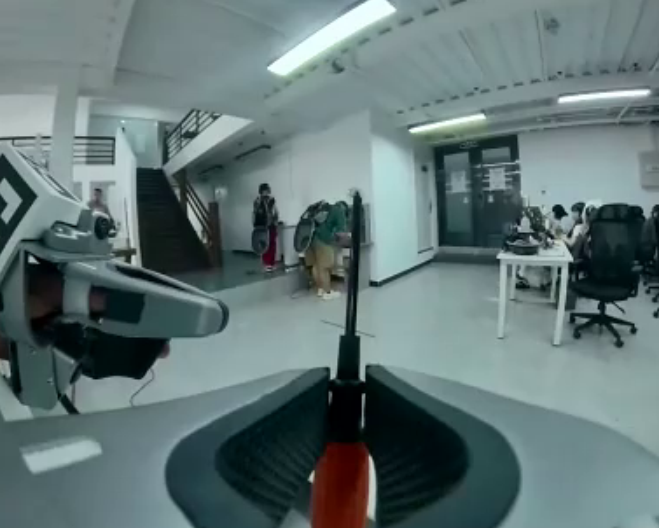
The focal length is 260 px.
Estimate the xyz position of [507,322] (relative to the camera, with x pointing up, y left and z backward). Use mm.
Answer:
(-633, -1805, -2354)

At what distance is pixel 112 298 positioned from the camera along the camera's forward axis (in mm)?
141

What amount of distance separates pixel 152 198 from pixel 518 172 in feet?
27.773

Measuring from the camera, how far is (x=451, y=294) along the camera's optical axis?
339.7 cm

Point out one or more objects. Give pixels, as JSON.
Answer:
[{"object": "shaft", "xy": [350, 264]}, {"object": "red handle", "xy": [339, 499]}]

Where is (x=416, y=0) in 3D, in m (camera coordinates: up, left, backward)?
(2.128, -0.679, -1.477)

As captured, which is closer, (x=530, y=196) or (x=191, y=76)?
(x=191, y=76)

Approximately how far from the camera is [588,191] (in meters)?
3.312

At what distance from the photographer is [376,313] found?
302.3 cm

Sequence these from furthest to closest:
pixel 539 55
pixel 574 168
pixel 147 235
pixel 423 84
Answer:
pixel 147 235 → pixel 574 168 → pixel 423 84 → pixel 539 55

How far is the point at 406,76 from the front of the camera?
8.936 feet

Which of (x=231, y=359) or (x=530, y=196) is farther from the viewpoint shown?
(x=530, y=196)

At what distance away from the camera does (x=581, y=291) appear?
1.727 m

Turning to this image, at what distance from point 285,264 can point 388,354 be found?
9.780ft

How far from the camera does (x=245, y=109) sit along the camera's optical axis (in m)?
3.140

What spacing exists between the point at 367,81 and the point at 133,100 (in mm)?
2816

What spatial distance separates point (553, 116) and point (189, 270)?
23.574ft

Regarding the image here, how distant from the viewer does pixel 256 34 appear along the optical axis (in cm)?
188.4
